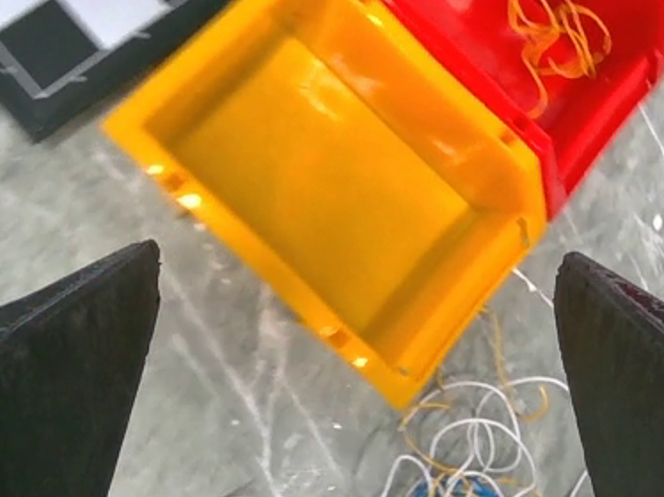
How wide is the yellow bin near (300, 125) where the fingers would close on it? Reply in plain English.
The yellow bin near (300, 125) measures 11.7 cm across.
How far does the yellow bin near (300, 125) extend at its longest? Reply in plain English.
In the real world, the longest dimension of the yellow bin near (300, 125) is about 17.8 cm.
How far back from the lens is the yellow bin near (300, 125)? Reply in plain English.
The estimated depth of the yellow bin near (300, 125) from the camera is 36.0 cm.
